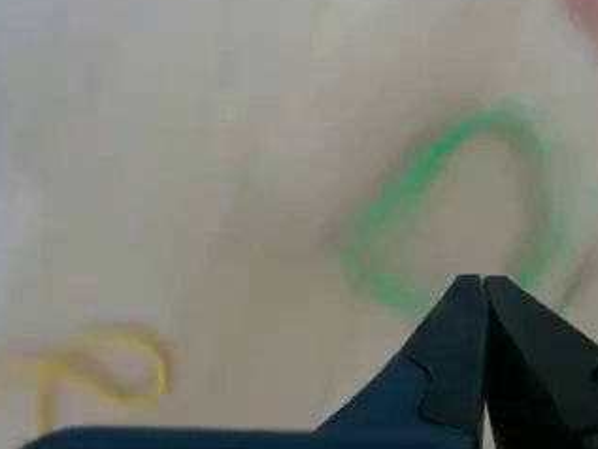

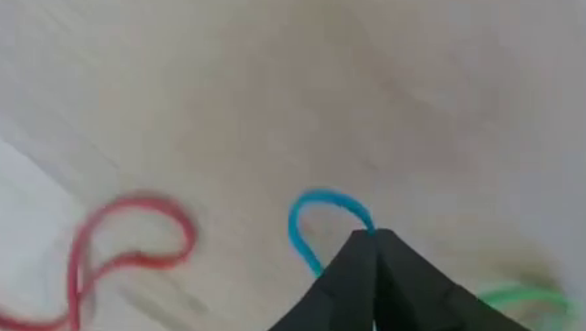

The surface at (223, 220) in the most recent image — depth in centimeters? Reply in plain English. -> The estimated depth of the surface at (223, 220) in the most recent image from the camera is 13.0 centimetres.
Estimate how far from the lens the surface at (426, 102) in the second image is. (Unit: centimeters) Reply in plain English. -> The surface at (426, 102) in the second image has a depth from the camera of 11.1 centimetres.
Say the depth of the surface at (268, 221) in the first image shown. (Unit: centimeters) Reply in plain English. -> Relative to the camera, the surface at (268, 221) in the first image shown sits at a depth of 17.5 centimetres.
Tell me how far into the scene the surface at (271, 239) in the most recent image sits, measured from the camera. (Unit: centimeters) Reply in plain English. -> The photo places the surface at (271, 239) in the most recent image at a depth of 13.1 centimetres.
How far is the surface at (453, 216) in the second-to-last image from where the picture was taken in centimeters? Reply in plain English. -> The surface at (453, 216) in the second-to-last image has a depth from the camera of 16.8 centimetres.
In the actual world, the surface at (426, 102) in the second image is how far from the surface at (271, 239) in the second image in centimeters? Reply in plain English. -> From the surface at (426, 102) in the second image to the surface at (271, 239) in the second image it is 6.0 centimetres.
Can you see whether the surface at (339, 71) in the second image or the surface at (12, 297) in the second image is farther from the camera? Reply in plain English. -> From the camera's viewpoint, the farther of the surface at (339, 71) in the second image and the surface at (12, 297) in the second image is the surface at (12, 297) in the second image.
